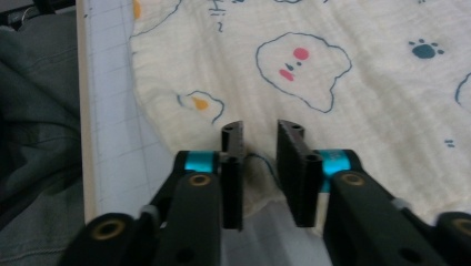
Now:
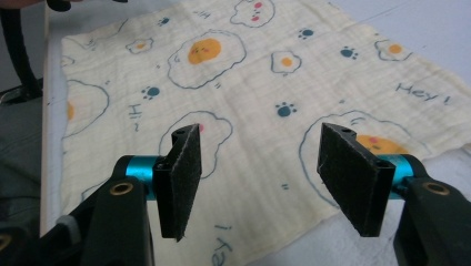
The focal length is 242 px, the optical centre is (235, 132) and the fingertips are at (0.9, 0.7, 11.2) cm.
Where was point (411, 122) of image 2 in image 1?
out of view
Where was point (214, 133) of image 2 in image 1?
[326, 64]
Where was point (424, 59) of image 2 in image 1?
out of view
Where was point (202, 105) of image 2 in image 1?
[304, 27]
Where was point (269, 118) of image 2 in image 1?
[401, 57]
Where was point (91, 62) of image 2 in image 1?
out of view
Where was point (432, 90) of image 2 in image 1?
out of view
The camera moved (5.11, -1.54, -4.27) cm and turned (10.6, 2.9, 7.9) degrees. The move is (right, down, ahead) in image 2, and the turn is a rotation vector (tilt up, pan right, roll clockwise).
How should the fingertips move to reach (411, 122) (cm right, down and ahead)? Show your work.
Match in image 1: out of view, so can't triangulate
Depth by eye ~ 16.2 cm
Right of the camera = (x - centre x) * depth / focal length = (411 - 235) * 16.2 / 242 = 11.8 cm
Down from the camera = (y - centre y) * depth / focal length = (122 - 132) * 16.2 / 242 = -0.7 cm
Offset = (right, down, depth) - fingertips = (11.8, -0.7, 16.2) - (0.9, 0.7, 11.2) = (10.9, -1.4, 5.0) cm
Between the fingers? no
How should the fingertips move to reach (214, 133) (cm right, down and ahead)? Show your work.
Match in image 1: (326, 64)
Lens distortion: small
Without the rotation = (326, 64) rotated by (-10.6, -2.9, -7.9) degrees = (303, 101)
Parallax in x = 303 - 214 = 89 px
Pixels from centre = 303 - 235 = 68 px
Depth = (focal length * move right - pixels from centre * move ahead) / parallax = (242 * 5.11 - 68 * (-4.27)) / 89 = (1236.62 - (-290.36)) / 89 = 1526.98 / 89 = 17.2 cm
Right of the camera = (x - centre x) * depth / focal length = (214 - 235) * 17.2 / 242 = -1.5 cm
Down from the camera = (y - centre y) * depth / focal length = (133 - 132) * 17.2 / 242 = 0.1 cm
Offset = (right, down, depth) - fingertips = (-1.5, 0.1, 17.2) - (0.9, 0.7, 11.2) = (-2.4, -0.6, 6.0) cm
Between the fingers? no
